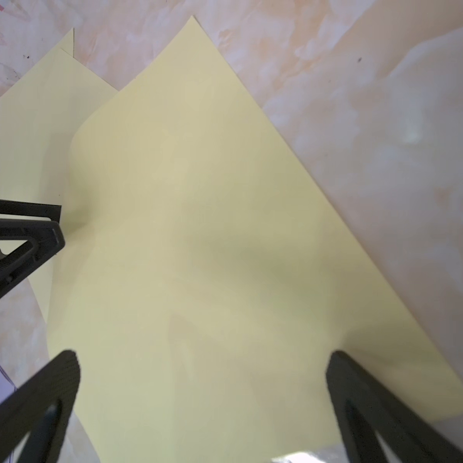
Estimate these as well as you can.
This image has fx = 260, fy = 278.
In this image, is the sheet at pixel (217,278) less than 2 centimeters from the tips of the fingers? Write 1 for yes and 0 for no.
0
